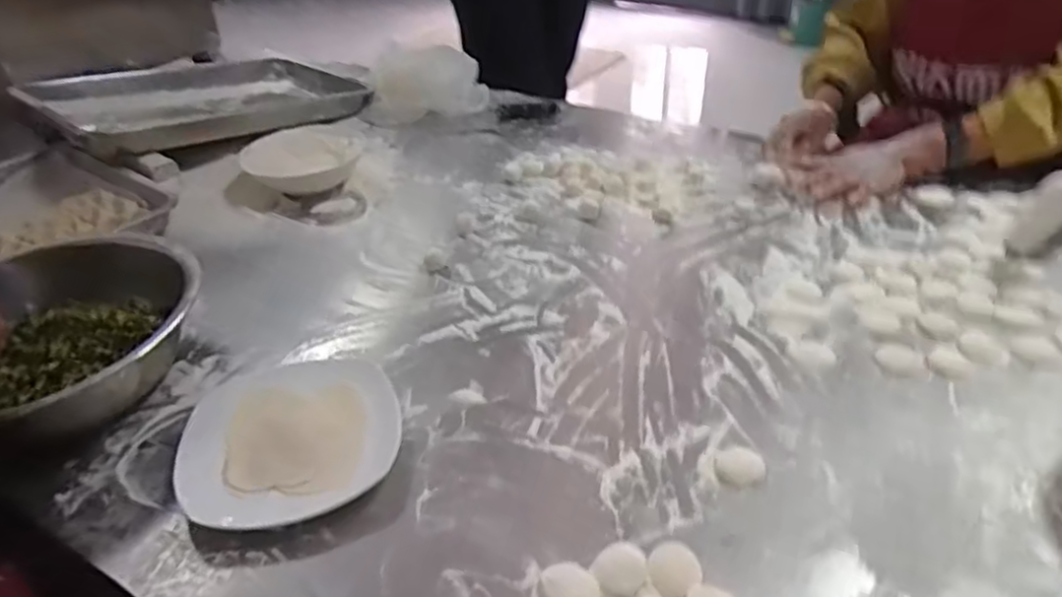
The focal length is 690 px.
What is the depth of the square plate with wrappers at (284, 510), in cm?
57.2
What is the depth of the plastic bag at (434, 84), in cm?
120.2
